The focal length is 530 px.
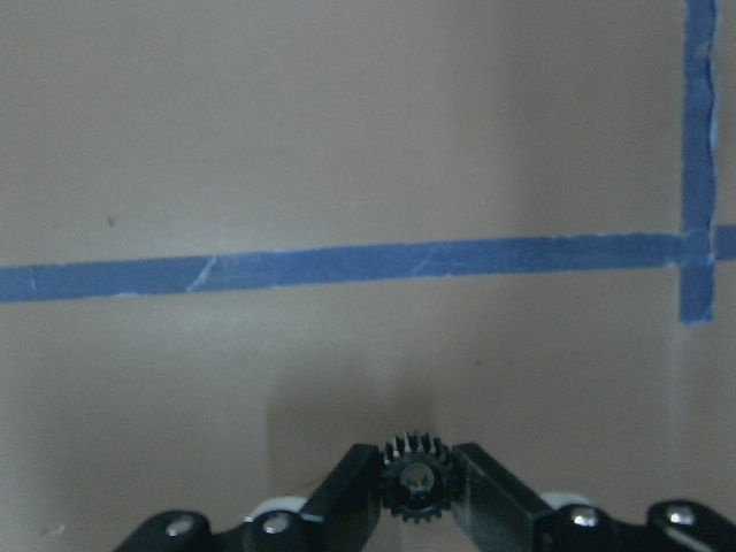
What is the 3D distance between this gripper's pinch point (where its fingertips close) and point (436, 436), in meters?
0.014

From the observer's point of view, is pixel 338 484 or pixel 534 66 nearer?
pixel 338 484

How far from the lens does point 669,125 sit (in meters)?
0.147

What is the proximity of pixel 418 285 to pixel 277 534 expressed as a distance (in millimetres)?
76

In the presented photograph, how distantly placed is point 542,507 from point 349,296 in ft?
0.239

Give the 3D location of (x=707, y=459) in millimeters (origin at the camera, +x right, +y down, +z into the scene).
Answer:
(99, 54, 157)

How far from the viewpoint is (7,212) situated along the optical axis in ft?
0.482

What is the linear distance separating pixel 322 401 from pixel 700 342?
0.362ft

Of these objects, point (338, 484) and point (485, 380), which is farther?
point (485, 380)

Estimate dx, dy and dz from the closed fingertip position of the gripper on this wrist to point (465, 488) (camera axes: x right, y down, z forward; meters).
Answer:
(0.010, -0.007, -0.033)

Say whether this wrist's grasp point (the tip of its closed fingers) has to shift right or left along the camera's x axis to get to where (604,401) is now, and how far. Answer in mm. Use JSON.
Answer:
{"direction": "right", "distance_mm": 55}

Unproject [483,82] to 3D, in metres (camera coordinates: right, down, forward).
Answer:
(0.031, -0.053, 0.145)

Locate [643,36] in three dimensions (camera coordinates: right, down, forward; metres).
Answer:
(0.074, -0.066, 0.144)

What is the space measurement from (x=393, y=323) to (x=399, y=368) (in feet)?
0.043

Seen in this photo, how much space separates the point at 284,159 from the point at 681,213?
0.112 m

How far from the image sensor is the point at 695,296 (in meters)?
0.152

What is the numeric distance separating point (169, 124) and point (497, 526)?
12.8 cm

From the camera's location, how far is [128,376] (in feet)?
0.499

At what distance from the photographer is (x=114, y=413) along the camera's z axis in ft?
0.503

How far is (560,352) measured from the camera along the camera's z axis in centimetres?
15.3

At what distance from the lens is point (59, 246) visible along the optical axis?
14.8 cm

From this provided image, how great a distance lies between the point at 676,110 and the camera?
146 mm

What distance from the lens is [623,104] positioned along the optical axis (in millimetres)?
146
